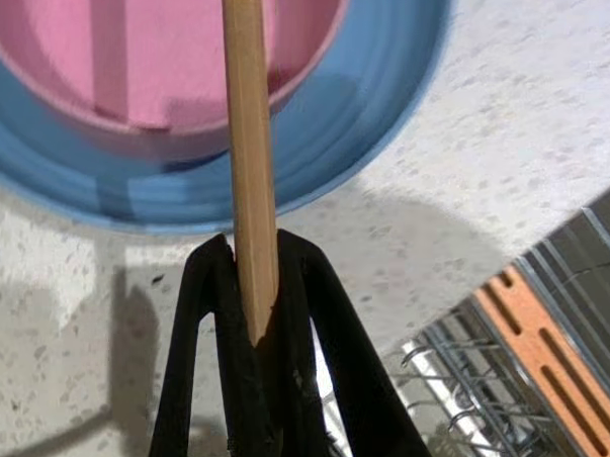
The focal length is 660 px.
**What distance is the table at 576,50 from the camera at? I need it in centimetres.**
29.2 centimetres.

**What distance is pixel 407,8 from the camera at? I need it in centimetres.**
25.7 centimetres.

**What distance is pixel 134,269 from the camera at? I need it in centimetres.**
23.2 centimetres.

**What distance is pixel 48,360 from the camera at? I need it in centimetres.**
21.8 centimetres.

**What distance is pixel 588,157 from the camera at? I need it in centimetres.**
28.5 centimetres.

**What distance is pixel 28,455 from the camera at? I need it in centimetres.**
20.9 centimetres.

